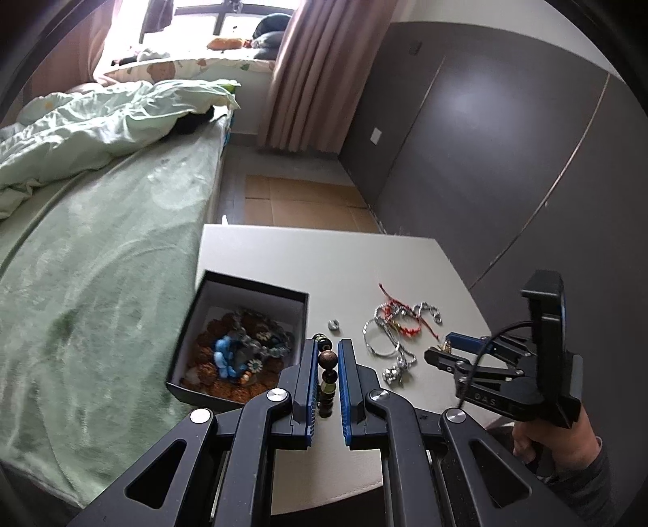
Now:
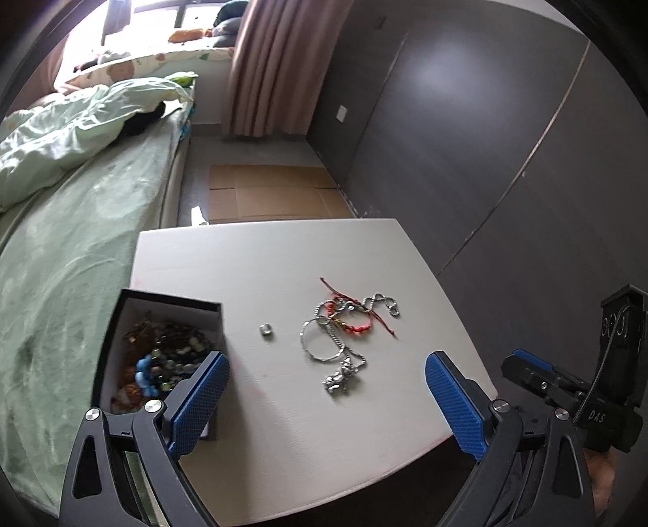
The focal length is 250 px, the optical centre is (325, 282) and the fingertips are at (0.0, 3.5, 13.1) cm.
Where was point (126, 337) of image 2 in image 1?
[200, 319]
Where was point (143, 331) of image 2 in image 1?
[218, 315]
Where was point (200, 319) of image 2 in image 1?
[277, 309]
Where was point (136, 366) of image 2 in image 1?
[214, 347]
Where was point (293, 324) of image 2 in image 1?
[352, 323]
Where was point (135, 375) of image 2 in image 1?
[212, 355]
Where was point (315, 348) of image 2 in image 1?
[376, 344]
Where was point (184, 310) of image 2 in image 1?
[265, 298]
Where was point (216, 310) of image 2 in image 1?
[301, 300]
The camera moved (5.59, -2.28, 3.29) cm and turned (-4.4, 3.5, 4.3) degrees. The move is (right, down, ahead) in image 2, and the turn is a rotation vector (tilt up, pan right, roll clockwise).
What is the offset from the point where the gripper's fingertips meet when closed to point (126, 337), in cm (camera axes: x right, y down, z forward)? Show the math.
In image 1: (200, 319)
Lens distortion: too large to triangulate
Estimated depth ≈ 17.2 cm
Right of the camera ≈ -18.3 cm
Down from the camera ≈ 5.1 cm
From the fingertips = (right, down, depth) - fingertips = (-18.3, 5.1, 17.2) - (0.0, 3.5, 13.1) = (-18.3, 1.6, 4.1) cm
Between the fingers? no
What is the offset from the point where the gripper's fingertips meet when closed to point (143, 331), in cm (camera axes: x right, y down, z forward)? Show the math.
In image 1: (218, 315)
Lens distortion: too large to triangulate
Estimated depth ≈ 18.7 cm
Right of the camera ≈ -17.2 cm
Down from the camera ≈ 4.7 cm
From the fingertips = (right, down, depth) - fingertips = (-17.2, 4.7, 18.7) - (0.0, 3.5, 13.1) = (-17.2, 1.2, 5.6) cm
Between the fingers? no
